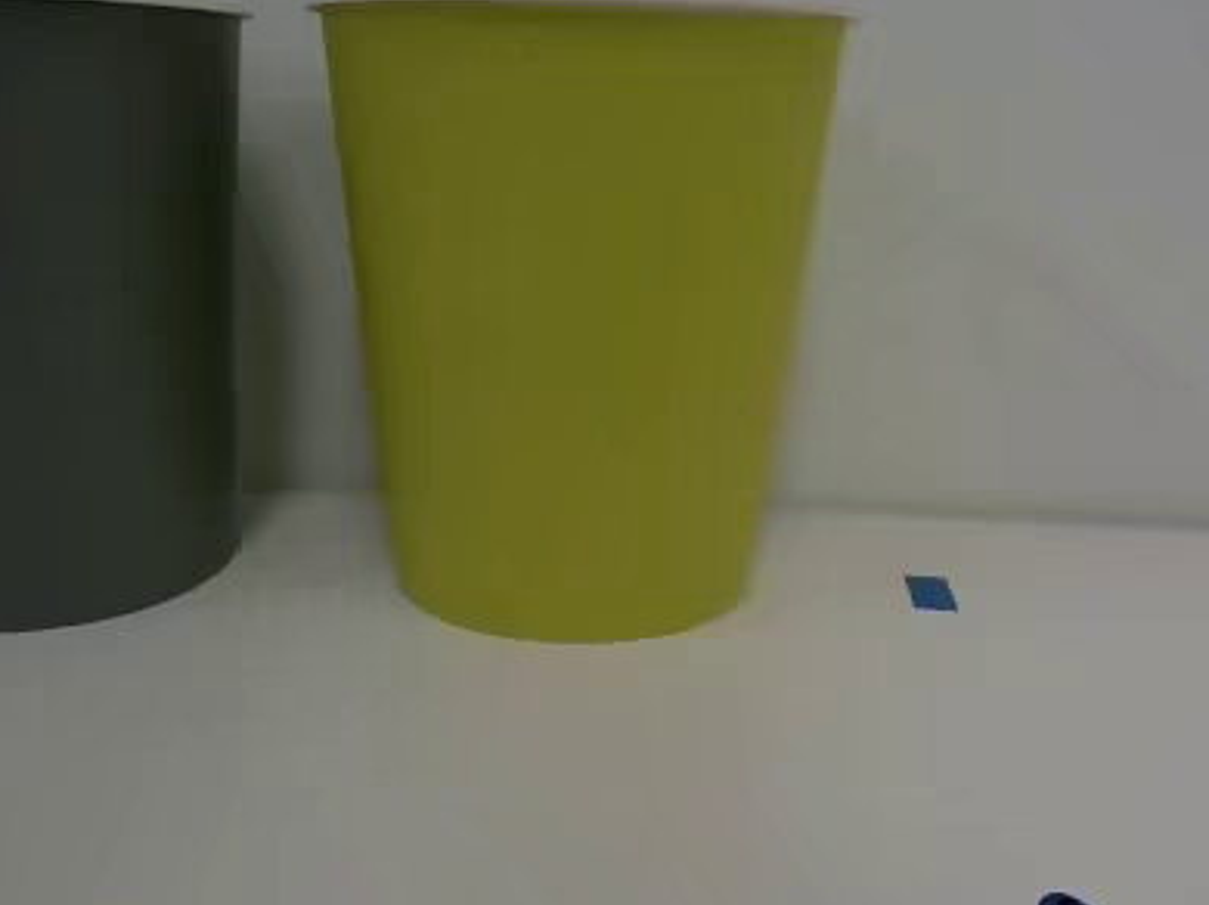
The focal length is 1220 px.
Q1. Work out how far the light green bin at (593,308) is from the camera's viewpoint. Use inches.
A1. around 16.5 in

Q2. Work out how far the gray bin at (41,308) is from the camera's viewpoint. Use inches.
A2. around 16.7 in

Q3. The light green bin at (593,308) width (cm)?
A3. around 16.8 cm

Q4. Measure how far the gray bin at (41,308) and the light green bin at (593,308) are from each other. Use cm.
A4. around 19.4 cm

